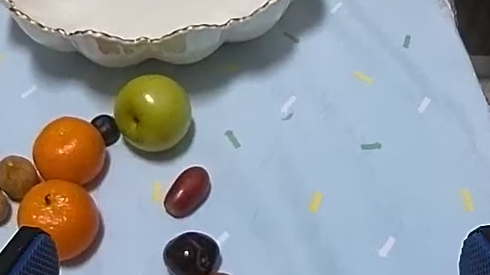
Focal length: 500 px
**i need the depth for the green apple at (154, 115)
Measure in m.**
0.291

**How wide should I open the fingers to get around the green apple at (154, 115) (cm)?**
4.9

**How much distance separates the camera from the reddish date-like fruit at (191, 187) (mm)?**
282

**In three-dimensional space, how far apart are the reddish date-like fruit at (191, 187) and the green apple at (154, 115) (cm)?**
4.8

